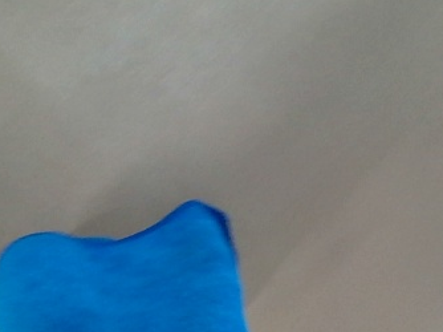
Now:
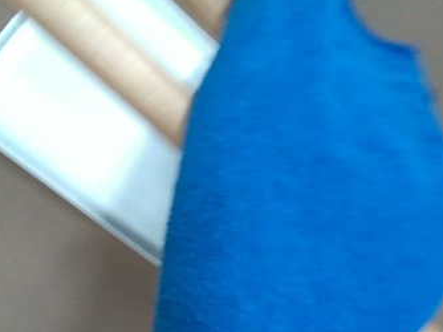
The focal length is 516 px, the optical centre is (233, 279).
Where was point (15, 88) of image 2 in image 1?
out of view
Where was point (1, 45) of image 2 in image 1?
out of view
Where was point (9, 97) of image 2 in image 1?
out of view
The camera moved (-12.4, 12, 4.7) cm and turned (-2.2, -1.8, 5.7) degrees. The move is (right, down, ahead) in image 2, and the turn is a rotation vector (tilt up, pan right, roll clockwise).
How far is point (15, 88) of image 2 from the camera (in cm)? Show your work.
Match in image 1: out of view, so can't triangulate
Depth ≈ 23.5 cm
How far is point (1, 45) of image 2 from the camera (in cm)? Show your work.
Match in image 1: out of view, so can't triangulate
Depth ≈ 23.1 cm
